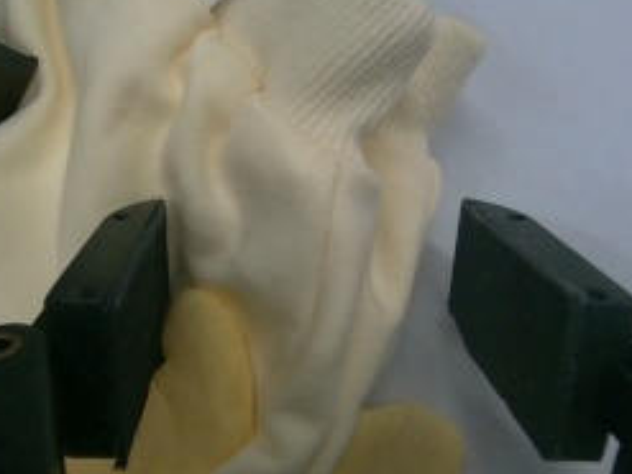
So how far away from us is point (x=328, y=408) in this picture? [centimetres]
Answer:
The range from the camera to point (x=328, y=408) is 9.4 cm.
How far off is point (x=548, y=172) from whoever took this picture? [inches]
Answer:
Relative to the camera, point (x=548, y=172) sits at a depth of 5.2 in.
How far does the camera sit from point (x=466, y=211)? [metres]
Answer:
Along the camera's viewing axis, point (x=466, y=211) is 0.095 m out.
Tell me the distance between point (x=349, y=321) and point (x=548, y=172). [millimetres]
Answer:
The straight-line distance between point (x=349, y=321) and point (x=548, y=172) is 67 mm.
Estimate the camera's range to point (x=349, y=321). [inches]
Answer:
The z-distance from the camera to point (x=349, y=321) is 3.7 in.
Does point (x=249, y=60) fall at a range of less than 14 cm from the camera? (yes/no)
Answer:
Yes.
